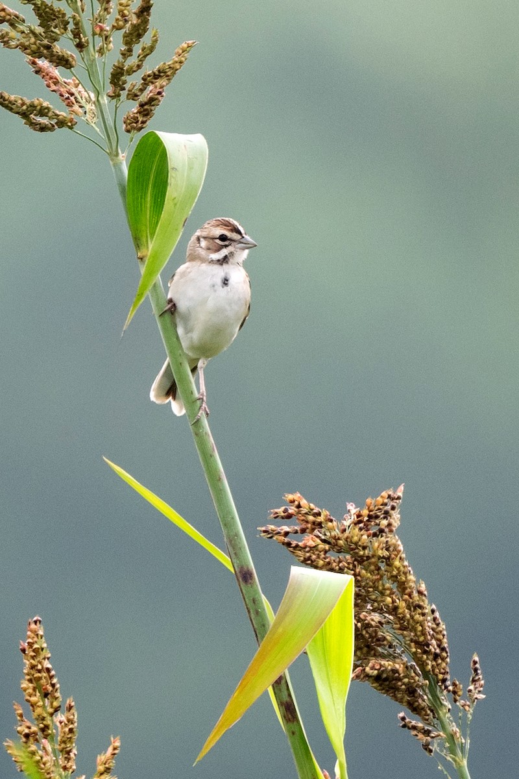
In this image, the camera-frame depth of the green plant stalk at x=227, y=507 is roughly 954 millimeters.
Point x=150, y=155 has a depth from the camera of 1003 millimeters.
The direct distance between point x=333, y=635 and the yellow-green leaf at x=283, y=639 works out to 100 millimeters.
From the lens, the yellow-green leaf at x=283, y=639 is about 896 millimeters away.
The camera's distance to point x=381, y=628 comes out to 1043 millimeters.
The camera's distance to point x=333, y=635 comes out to 989 millimeters.
